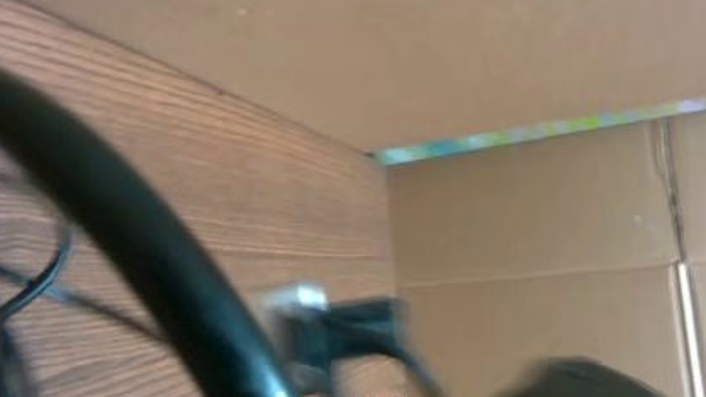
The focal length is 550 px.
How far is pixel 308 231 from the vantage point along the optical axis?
704 millimetres

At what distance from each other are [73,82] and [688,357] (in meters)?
0.807

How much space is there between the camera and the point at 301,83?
59.7 centimetres

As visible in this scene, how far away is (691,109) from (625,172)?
0.123 m

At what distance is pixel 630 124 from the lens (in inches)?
31.79

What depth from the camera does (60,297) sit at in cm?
38.8

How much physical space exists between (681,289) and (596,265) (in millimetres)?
119

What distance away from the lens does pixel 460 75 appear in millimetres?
604

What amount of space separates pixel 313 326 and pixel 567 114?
0.664m

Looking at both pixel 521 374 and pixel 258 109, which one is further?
pixel 521 374

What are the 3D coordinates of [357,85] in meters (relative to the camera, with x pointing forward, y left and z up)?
(0.613, -0.005, 0.122)

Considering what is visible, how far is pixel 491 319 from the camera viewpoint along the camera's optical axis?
863mm

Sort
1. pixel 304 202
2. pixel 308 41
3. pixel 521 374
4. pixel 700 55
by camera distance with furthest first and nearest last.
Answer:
pixel 521 374, pixel 304 202, pixel 700 55, pixel 308 41

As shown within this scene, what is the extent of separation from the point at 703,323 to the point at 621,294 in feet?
0.370

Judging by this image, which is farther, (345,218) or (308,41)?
(345,218)

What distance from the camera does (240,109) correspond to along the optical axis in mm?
615

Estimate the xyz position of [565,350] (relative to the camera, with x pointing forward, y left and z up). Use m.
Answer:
(0.806, -0.324, -0.231)

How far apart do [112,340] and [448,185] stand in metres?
0.620

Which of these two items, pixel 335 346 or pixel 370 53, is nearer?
pixel 335 346

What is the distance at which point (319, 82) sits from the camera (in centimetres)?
59.6

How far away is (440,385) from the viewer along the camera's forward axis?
2.906 feet

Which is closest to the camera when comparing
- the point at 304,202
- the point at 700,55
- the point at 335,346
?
the point at 335,346

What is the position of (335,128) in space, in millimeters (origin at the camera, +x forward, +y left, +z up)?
(747, 23, 93)
